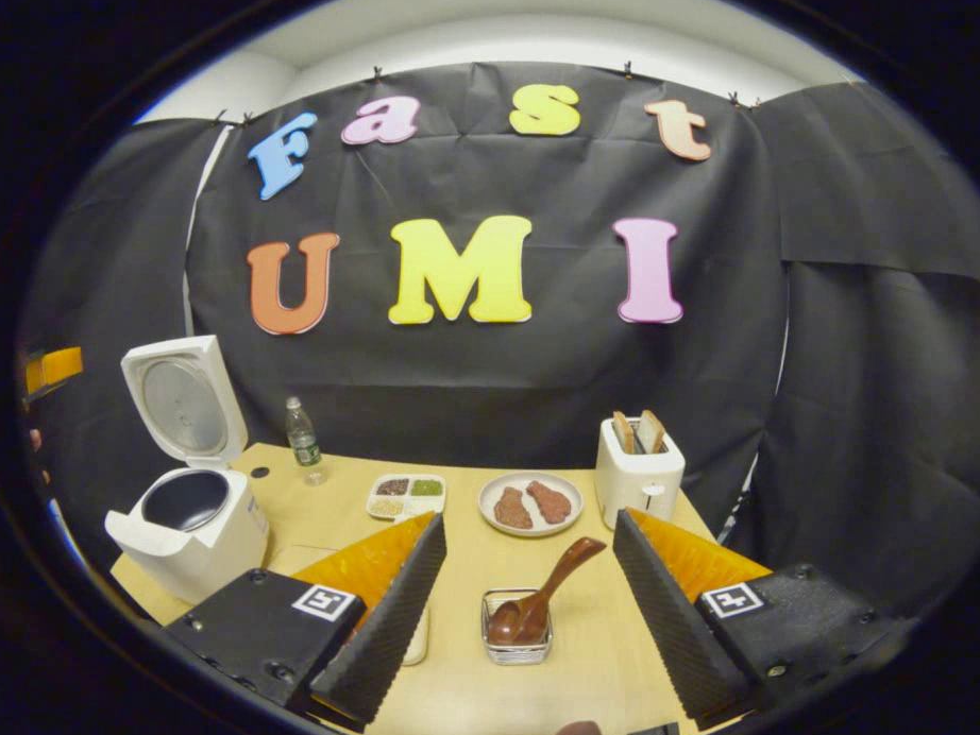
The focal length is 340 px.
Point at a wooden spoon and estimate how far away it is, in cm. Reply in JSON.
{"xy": [520, 617], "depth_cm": 29.2}
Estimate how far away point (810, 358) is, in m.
0.707
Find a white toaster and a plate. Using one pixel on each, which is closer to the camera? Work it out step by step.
White toaster: at (638, 479), depth ≈ 50.7 cm
Plate: at (516, 479), depth ≈ 71.3 cm
Depths: 50.7 < 71.3
Answer: white toaster
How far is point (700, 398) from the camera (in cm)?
87.8
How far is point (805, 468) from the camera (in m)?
0.691
